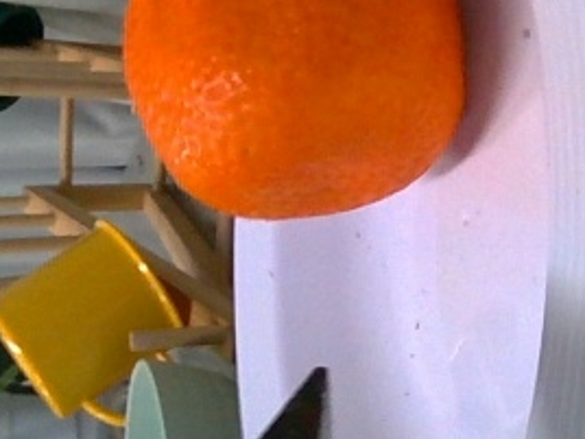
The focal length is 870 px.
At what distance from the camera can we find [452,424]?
0.635 feet

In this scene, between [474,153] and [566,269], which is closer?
[566,269]

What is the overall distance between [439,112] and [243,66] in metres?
0.041

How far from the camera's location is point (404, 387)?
214 millimetres

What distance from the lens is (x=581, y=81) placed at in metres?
0.088

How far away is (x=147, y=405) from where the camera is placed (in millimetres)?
363

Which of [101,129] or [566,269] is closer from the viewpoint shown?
[566,269]

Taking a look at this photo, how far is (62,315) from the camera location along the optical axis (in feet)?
1.307

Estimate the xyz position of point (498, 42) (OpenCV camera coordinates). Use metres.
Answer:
(0.041, -0.035, 0.168)

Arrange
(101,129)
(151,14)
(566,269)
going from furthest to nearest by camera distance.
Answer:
(101,129) > (151,14) > (566,269)

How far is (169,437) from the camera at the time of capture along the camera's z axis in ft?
0.978

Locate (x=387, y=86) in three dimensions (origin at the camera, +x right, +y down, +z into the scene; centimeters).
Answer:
(1.8, -2.5, 16.2)

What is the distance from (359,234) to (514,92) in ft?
0.268

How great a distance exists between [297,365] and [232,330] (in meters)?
0.142

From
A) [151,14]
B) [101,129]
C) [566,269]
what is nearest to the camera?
[566,269]

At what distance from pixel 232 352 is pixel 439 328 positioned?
0.191 m

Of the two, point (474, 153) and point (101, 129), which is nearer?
point (474, 153)

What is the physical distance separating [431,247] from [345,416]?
0.051m

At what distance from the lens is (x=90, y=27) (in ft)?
1.866

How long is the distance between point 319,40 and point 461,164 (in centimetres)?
5.2

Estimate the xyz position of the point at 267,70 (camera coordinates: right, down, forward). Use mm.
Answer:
(-4, -27, 157)

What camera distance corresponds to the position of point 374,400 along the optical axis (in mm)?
221

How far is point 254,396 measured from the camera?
260mm
